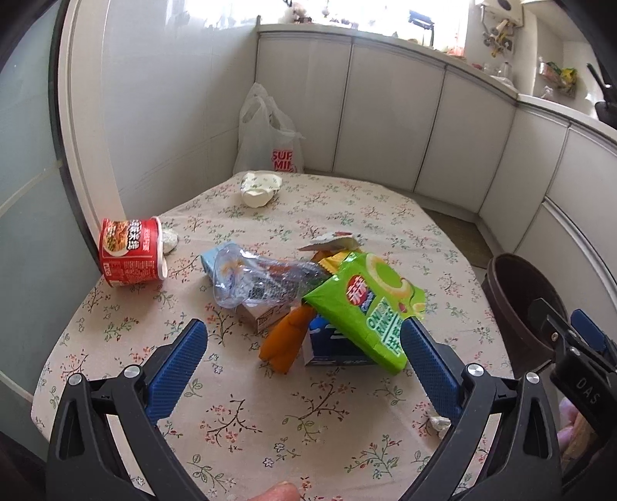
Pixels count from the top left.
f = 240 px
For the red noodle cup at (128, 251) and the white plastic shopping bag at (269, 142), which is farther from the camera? the white plastic shopping bag
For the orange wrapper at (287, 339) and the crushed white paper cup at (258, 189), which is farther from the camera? the crushed white paper cup
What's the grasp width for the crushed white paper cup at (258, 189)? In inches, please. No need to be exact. The crushed white paper cup at (258, 189): about 3 inches.
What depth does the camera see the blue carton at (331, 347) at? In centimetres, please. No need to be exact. It's about 20 centimetres away.
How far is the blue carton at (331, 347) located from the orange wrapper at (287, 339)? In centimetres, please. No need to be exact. It comes to 4 centimetres.
